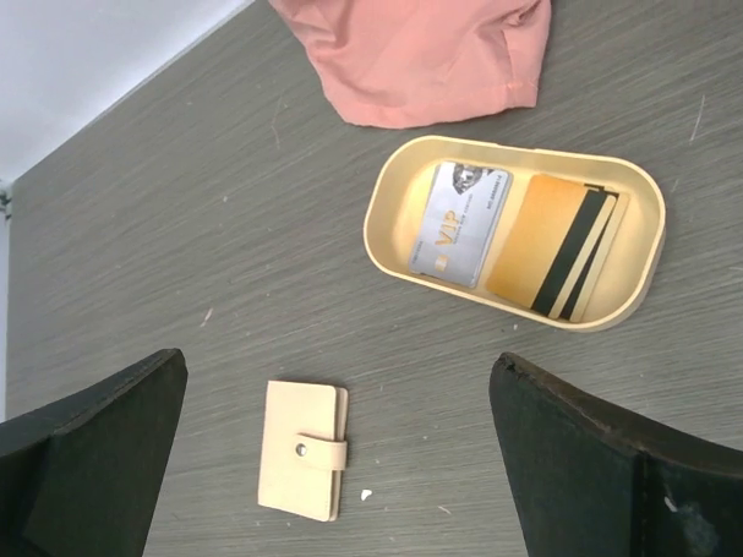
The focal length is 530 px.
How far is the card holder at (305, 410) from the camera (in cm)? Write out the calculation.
Real size: about 10.3 cm
Opposite edges: (298, 515), (309, 384)
Size in the image = sqrt((309 - 298)^2 + (515 - 384)^2) = 131 px
Depth = focal length * real size / size in the image = 530 * 10.3 / 131 = 41.7 cm
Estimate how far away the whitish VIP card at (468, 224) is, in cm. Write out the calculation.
Real size: about 5.5 cm
Opposite edges: (425, 211), (494, 232)
Size in the image = sqrt((494 - 425)^2 + (232 - 211)^2) = 72 px
Depth = focal length * real size / size in the image = 530 * 5.5 / 72 = 40.5 cm
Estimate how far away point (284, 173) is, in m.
0.502
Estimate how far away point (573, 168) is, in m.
0.331
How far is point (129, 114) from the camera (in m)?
0.671
